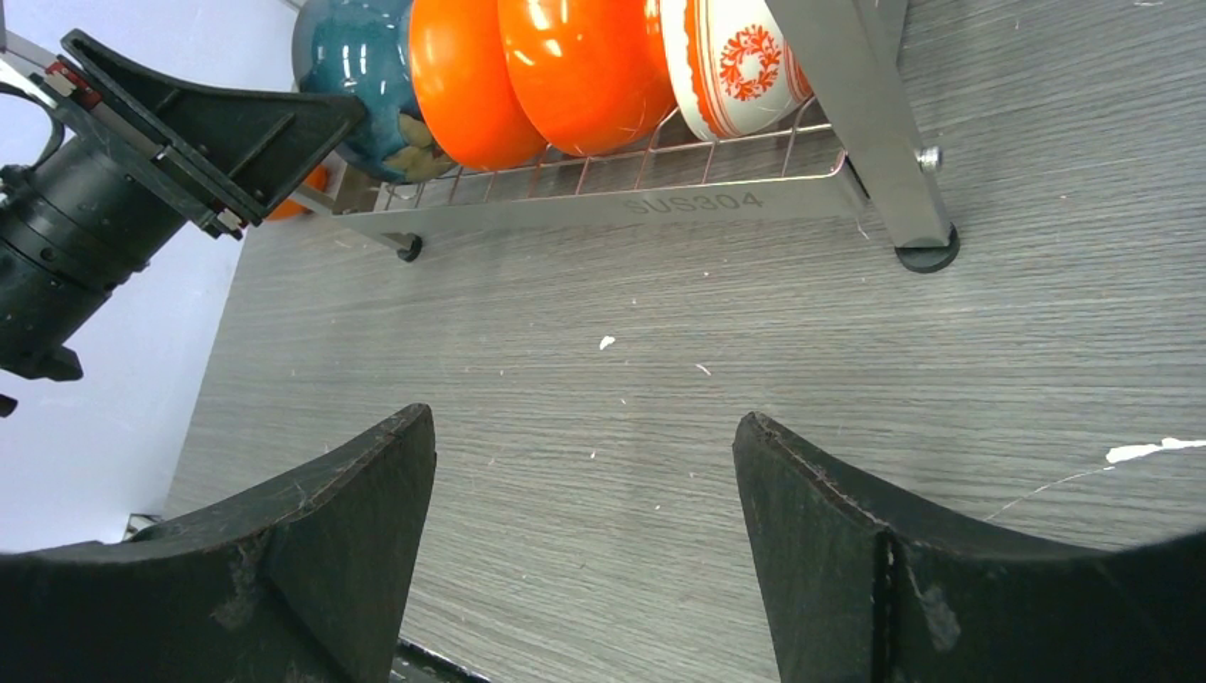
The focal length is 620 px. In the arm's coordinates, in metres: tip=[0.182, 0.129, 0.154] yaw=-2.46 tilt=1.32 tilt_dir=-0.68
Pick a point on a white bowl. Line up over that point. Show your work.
White bowl: pixel (738, 78)
Spot straight below the gripper: (804, 492)
Error right in the picture ≈ 0.033 m (as if seen from straight overhead; perspective puts the point's pixel left of the landing spot)
Error up in the picture ≈ 0.124 m
Picture right, in the arm's axes = (cos(yaw), sin(yaw)) = (cos(-2.46), sin(-2.46)) = (-0.777, -0.630)
Picture up, in the arm's axes = (-sin(yaw), cos(yaw)) = (0.630, -0.777)
Move = error right · picture right + error up · picture up = 0.033 · (-0.777, -0.630) + 0.124 · (0.630, -0.777) = (0.052, -0.117) m
New position = tip + move = (0.182, 0.129) + (0.052, -0.117) = (0.234, 0.012) m
Distance to move = √(0.052² + (-0.117)²) = 0.128 m
Lined up before moving (within 0.02 m)? 0.128 ≥ 0.02, so no
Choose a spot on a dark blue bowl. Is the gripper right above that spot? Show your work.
Dark blue bowl: pixel (349, 32)
Spot straight below the gripper: (804, 492)
Error right in the picture ≈ -0.162 m
Error up in the picture ≈ 0.241 m
Picture right, in the arm's axes = (cos(yaw), sin(yaw)) = (cos(-2.46), sin(-2.46)) = (-0.777, -0.630)
Picture up, in the arm's axes = (-sin(yaw), cos(yaw)) = (0.630, -0.777)
Move = error right · picture right + error up · picture up = -0.162 · (-0.777, -0.630) + 0.241 · (0.630, -0.777) = (0.278, -0.085) m
New position = tip + move = (0.182, 0.129) + (0.278, -0.085) = (0.460, 0.044) m
Distance to move = √(0.278² + (-0.085)²) = 0.291 m
Lined up (within 0.02 m)? 0.291 ≥ 0.02, so no
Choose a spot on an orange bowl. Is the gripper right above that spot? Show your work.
Orange bowl: pixel (588, 70)
Spot straight below the gripper: (804, 492)
Error right in the picture ≈ -0.029 m
Error up in the picture ≈ 0.161 m
Picture right, in the arm's axes = (cos(yaw), sin(yaw)) = (cos(-2.46), sin(-2.46)) = (-0.777, -0.630)
Picture up, in the arm's axes = (-sin(yaw), cos(yaw)) = (0.630, -0.777)
Move = error right · picture right + error up · picture up = -0.029 · (-0.777, -0.630) + 0.161 · (0.630, -0.777) = (0.124, -0.107) m
New position = tip + move = (0.182, 0.129) + (0.124, -0.107) = (0.306, 0.022) m
Distance to move = √(0.124² + (-0.107)²) = 0.164 m
Lined up (within 0.02 m)? 0.164 ≥ 0.02, so no
